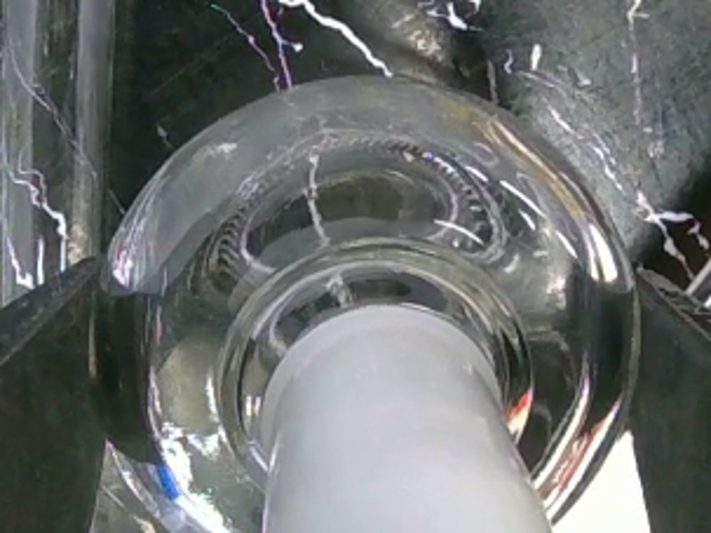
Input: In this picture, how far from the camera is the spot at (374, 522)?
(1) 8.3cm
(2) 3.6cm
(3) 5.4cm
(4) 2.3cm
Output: 1
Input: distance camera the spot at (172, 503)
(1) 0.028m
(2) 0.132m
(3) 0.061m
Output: 2
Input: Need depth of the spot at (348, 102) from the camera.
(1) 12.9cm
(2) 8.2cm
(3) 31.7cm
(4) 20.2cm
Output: 1
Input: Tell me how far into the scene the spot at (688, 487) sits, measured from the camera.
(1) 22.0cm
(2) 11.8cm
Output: 2
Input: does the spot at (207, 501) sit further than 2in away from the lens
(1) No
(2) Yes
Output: 2
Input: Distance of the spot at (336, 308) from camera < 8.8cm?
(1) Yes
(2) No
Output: 2
